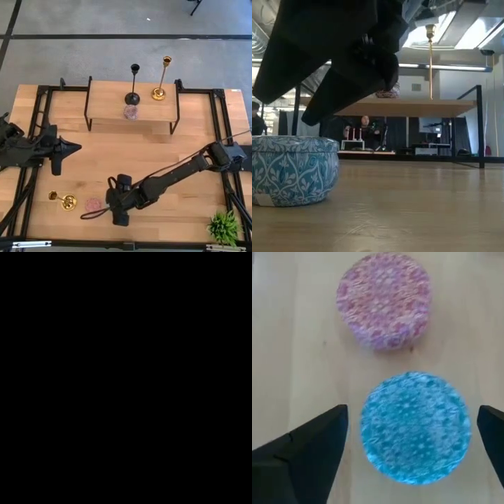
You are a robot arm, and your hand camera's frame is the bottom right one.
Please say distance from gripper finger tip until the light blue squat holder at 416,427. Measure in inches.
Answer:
Looks like 0.2 in.
